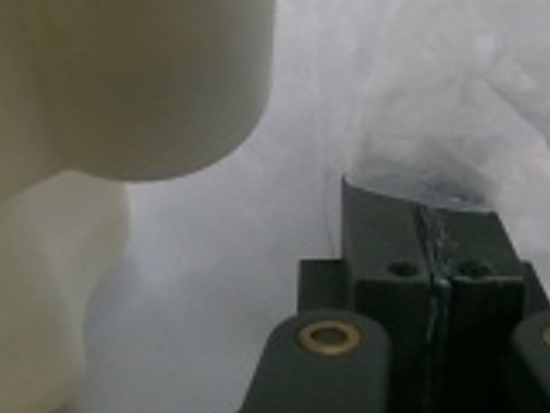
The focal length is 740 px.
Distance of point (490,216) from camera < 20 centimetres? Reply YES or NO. YES
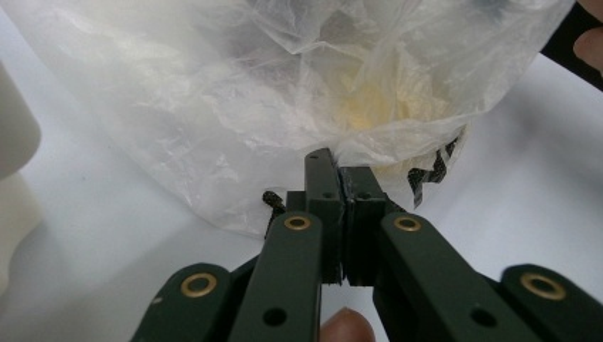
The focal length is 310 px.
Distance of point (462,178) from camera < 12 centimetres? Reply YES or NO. NO
